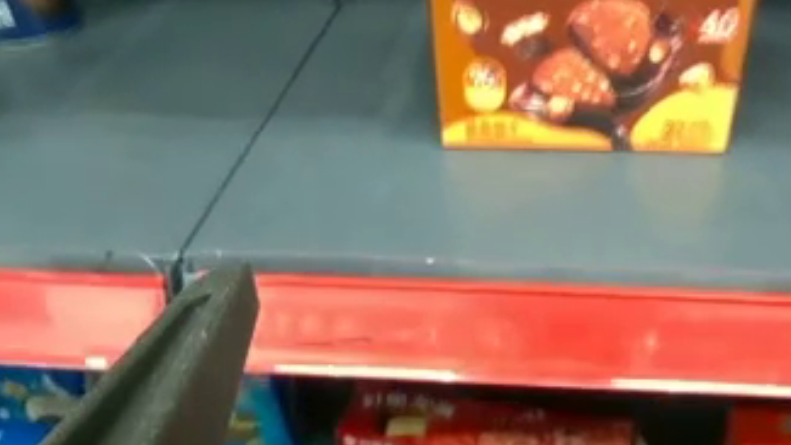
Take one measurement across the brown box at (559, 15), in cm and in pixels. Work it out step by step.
True size ≈ 13.7 cm
Opposite edges: (432, 15), (753, 15)
Size in pixels = 753 − 432 = 321 px
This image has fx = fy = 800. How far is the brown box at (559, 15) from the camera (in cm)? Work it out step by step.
Depth = focal length × true size / size in pixels = 800 × 13.7 / 321 = 34.1 cm
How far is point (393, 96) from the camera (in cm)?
43.6
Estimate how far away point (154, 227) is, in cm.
34.1
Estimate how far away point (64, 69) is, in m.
0.47
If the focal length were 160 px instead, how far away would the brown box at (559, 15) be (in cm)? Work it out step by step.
Depth = focal length × true size / size in pixels = 160 × 13.7 / 321 = 6.8 cm
